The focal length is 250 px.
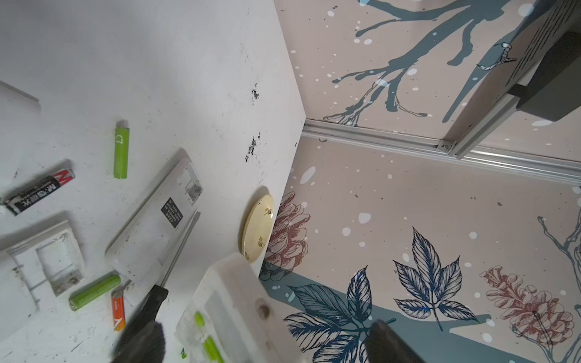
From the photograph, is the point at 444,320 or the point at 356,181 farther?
the point at 356,181

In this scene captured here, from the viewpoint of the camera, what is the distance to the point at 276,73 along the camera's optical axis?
50.3cm

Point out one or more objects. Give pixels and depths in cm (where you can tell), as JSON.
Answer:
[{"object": "table", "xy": [141, 49], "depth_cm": 21.5}, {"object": "white remote control", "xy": [256, 291]}]

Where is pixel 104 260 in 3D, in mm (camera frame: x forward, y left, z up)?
(221, 179, -71)

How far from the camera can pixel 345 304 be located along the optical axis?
0.676 metres

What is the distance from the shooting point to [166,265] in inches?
12.20

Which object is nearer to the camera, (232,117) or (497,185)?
(232,117)

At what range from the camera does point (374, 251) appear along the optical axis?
69.7 cm

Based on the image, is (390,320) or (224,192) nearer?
(224,192)

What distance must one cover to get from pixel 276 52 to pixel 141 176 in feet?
1.164

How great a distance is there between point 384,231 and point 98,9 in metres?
0.704

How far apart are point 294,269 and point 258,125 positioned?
431 millimetres

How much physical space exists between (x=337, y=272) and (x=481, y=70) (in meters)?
0.515

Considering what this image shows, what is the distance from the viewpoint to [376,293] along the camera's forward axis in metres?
0.666

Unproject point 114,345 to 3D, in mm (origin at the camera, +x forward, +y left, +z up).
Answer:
(253, 195, -170)

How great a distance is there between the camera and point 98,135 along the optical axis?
19.2 centimetres

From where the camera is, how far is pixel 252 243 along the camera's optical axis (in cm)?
56.9

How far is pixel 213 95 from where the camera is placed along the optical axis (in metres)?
0.329
